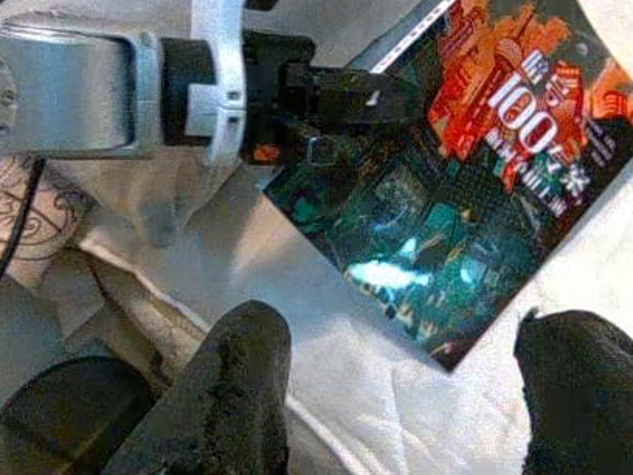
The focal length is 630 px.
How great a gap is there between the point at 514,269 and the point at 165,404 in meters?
0.29

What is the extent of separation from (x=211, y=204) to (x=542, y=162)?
0.22 meters

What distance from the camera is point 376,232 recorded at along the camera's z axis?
1.118 feet

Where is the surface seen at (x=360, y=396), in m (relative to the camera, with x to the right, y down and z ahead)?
(0.025, 0.090, 0.353)

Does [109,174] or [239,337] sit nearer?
[239,337]

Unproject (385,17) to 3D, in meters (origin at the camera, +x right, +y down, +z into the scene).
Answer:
(0.053, -0.168, 0.483)

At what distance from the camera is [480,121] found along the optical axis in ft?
1.13

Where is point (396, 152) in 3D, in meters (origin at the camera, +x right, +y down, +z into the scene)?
(0.043, -0.045, 0.338)

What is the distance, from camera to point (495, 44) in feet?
1.11

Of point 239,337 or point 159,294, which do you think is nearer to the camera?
point 239,337

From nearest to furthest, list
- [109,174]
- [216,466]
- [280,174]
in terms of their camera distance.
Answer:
[216,466] < [280,174] < [109,174]

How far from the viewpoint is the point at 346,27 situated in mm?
464

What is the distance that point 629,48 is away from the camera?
40.9 cm

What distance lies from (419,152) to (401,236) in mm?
46

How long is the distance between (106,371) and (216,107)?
64.7 centimetres

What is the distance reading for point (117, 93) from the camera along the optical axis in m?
0.26

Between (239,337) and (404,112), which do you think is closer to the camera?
(239,337)

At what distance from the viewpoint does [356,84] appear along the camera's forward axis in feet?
0.98

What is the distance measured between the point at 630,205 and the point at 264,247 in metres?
0.22

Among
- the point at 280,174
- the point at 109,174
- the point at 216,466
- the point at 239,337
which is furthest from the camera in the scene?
the point at 109,174

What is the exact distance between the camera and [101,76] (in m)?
0.25

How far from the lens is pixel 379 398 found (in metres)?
0.35

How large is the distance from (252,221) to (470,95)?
166 mm
